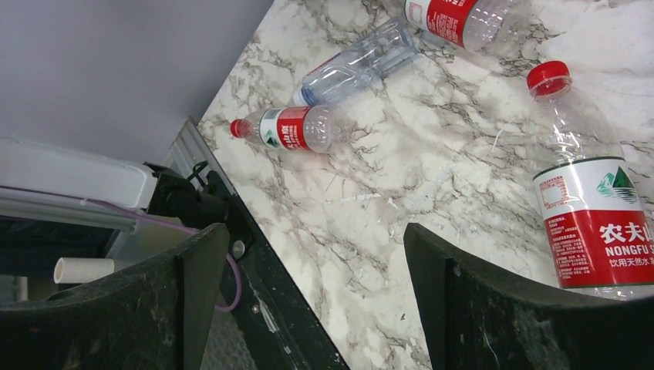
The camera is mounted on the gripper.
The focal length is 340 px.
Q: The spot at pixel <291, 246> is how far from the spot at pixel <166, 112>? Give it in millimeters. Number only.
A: 459
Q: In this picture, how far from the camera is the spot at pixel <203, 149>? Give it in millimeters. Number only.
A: 696
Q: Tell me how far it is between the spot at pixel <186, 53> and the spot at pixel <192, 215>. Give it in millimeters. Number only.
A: 359
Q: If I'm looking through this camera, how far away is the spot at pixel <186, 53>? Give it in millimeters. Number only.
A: 672
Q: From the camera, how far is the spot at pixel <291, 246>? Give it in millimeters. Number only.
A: 486
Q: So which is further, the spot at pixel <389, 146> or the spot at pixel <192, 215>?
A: spot at pixel <192, 215>
